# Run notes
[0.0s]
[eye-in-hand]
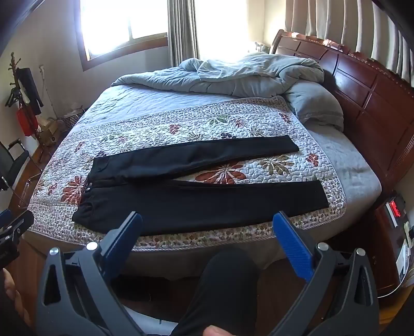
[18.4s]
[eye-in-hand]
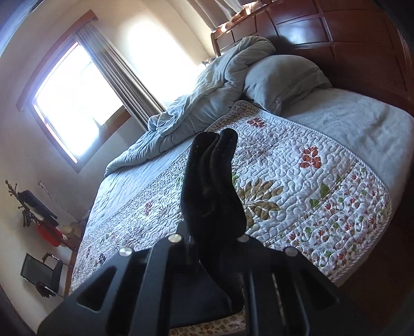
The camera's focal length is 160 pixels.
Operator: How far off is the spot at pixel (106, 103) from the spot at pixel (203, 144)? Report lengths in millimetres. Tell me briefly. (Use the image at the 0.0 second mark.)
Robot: About 1135mm, straight-line.
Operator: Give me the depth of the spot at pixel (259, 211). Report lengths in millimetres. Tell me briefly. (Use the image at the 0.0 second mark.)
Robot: Depth: 441mm.
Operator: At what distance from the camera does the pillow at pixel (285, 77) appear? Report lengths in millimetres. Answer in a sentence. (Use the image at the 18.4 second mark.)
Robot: That's 550mm.
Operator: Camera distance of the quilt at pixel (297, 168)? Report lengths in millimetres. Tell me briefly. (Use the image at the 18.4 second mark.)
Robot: Roughly 390mm.
